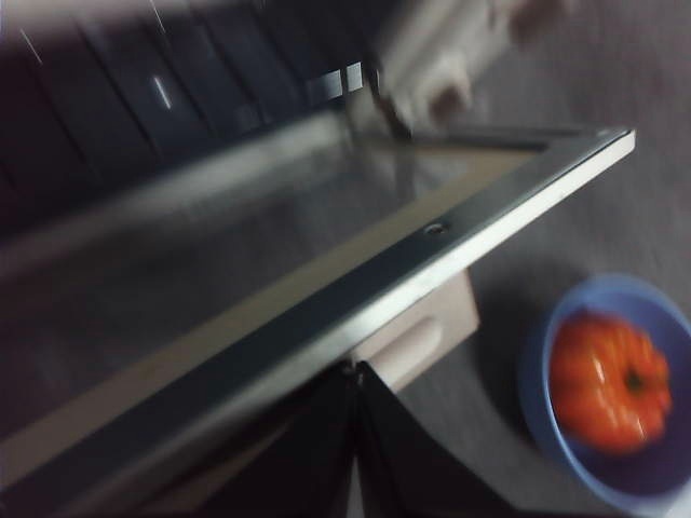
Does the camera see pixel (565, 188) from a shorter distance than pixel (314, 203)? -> Yes
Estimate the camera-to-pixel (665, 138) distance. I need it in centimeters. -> Approximately 43.6 centimeters
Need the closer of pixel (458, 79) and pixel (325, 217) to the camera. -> Pixel (458, 79)
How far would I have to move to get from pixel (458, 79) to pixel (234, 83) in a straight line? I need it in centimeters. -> Approximately 12.3 centimeters
